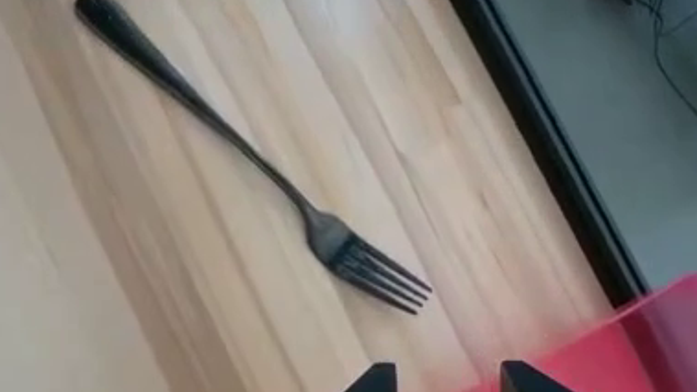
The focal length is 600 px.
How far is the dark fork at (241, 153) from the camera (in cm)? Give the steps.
Actual size ≈ 21.1 cm
Edge pixels: (75, 2), (416, 311)
Size in the image = sqrt((416 - 75)^2 + (311 - 2)^2) = 460 px
Distance = focal length * actual size / size in the image = 600 * 21.1 / 460 = 27.5 cm
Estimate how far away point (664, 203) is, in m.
2.06
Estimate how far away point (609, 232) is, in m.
0.40
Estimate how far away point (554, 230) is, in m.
0.39
